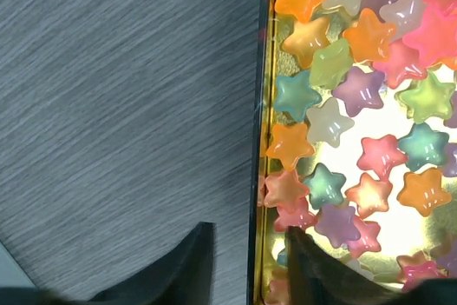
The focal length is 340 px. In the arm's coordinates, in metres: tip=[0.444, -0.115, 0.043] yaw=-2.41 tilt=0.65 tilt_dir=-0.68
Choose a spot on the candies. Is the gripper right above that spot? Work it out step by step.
Candies: at (388, 109)
Spot straight below the gripper: (249, 231)
Error right in the image ≈ 0.057 m
Error up in the image ≈ 0.052 m
Image right, in the arm's axes = (cos(yaw), sin(yaw)) = (cos(-2.41), sin(-2.41)) = (-0.744, -0.668)
Image up, in the arm's axes = (-sin(yaw), cos(yaw)) = (0.668, -0.744)
Move = error right × image right + error up × image up = 0.057 × (-0.744, -0.668) + 0.052 × (0.668, -0.744) = (-0.008, -0.077) m
New position = tip + move = (0.444, -0.115) + (-0.008, -0.077) = (0.436, -0.192) m
Distance to move = √((-0.008)² + (-0.077)²) = 0.077 m
Lined up (within 0.02 m)? 0.077 ≥ 0.02, so no
